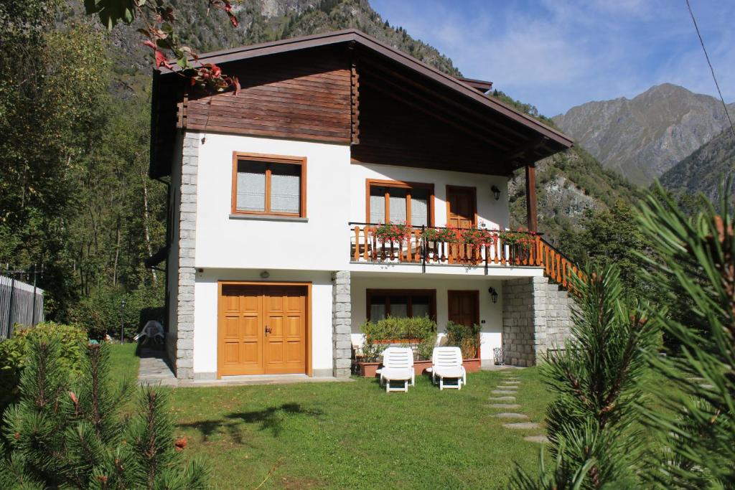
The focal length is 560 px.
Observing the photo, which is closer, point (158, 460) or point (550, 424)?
point (550, 424)

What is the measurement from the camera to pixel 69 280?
1991cm

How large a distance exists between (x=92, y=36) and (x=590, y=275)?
23.9 m

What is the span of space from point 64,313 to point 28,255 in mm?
2403

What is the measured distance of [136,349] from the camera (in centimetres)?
1706

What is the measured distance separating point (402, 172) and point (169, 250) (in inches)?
285

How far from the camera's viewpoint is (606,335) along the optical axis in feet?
3.40

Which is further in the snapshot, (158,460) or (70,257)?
(70,257)

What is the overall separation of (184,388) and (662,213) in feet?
33.4

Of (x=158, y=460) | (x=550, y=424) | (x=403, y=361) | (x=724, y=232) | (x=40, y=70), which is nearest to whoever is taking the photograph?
(x=724, y=232)

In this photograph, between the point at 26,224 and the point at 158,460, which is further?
the point at 26,224

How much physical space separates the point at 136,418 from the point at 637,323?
1.35 meters

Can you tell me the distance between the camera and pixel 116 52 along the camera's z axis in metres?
78.6

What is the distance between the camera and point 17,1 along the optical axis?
48.5 ft

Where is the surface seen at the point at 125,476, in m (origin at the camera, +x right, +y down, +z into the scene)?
(-0.67, 0.64, 1.54)

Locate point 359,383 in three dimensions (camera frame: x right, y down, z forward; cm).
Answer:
(-15, 269, 1078)

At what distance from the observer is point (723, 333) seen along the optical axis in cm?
68

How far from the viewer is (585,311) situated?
1.05 meters

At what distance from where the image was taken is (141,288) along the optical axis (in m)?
24.6

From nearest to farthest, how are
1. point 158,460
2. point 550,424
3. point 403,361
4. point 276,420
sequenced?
1. point 550,424
2. point 158,460
3. point 276,420
4. point 403,361

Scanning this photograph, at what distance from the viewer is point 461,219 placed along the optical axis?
14719mm

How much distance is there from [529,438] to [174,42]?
570 centimetres

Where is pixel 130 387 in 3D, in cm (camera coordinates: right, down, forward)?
(-82, 50, 194)
